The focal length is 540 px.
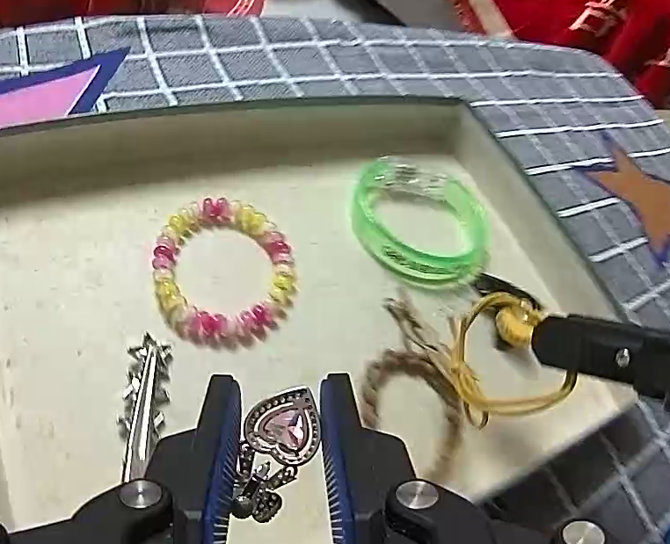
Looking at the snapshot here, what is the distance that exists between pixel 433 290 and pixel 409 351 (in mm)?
40

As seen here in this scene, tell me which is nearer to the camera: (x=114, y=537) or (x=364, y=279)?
(x=114, y=537)

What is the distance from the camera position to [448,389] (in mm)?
233

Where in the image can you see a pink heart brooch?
[280, 430]

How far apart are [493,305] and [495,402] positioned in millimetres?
56

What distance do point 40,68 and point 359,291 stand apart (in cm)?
24.0

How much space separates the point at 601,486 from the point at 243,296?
19.6 centimetres

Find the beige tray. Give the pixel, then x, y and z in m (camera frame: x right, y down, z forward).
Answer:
[39, 267], at (-0.127, -0.001, 0.210)

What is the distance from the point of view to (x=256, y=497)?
0.378 feet

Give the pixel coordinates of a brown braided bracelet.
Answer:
[407,397]

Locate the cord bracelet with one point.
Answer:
[496, 363]

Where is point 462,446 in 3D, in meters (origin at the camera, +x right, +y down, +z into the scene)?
(0.055, 0.074, 0.219)

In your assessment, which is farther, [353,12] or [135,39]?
[353,12]

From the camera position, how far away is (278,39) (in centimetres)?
37.5

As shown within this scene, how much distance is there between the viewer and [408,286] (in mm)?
262

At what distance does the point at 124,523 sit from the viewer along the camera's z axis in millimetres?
68

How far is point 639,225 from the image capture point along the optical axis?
1.233ft

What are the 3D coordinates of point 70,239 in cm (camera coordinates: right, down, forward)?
(-11.8, -1.4, 22.3)

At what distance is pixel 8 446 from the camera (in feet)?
0.539

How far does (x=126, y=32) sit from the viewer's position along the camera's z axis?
328 millimetres

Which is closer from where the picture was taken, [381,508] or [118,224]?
[381,508]
